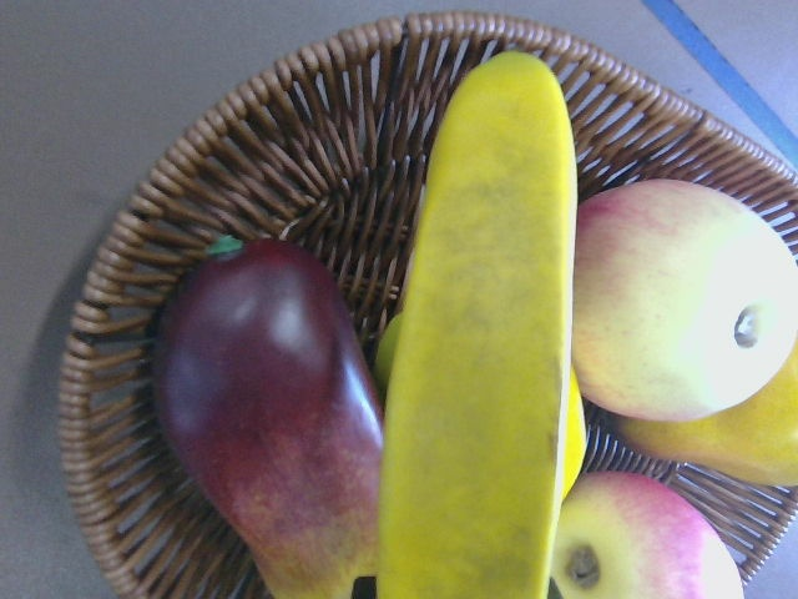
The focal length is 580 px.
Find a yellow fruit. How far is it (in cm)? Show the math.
Location: (478, 392)
Edge pixels: (403, 322), (569, 332)
Size in the image = √((569 - 403)² + (332 - 322)²) = 166 px
Actual size ≈ 3.5 cm
Distance from the camera = focal length × actual size / size in the image = 580 × 3.5 / 166 = 12.2 cm
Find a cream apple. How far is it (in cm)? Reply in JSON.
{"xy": [686, 280], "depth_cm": 16.6}
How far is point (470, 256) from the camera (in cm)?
11.9
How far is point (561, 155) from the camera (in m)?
0.126
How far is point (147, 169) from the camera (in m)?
0.175
